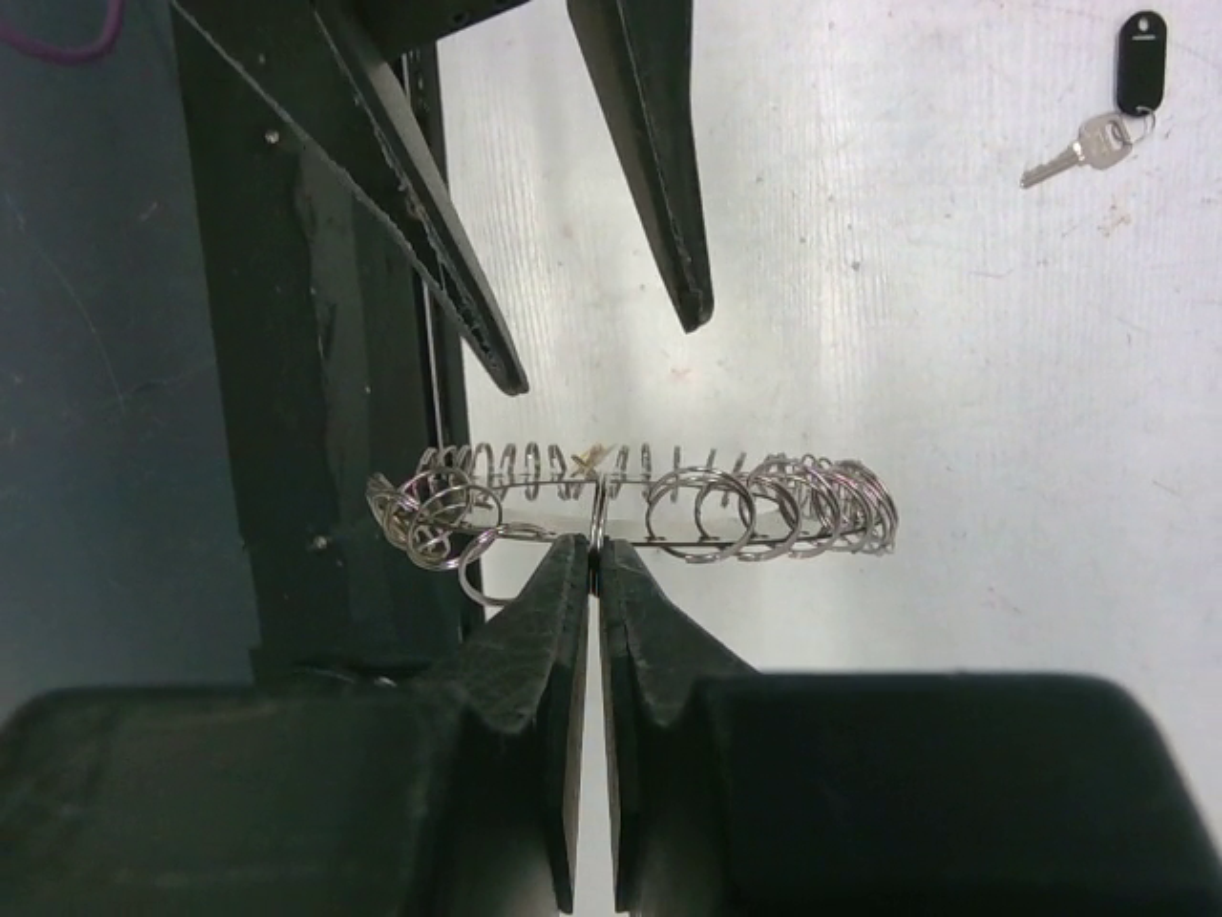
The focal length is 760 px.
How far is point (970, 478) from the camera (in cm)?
40.5
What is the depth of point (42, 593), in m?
0.506
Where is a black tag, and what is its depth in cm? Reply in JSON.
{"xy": [1142, 37], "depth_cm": 36.2}
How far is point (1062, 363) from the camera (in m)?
0.390
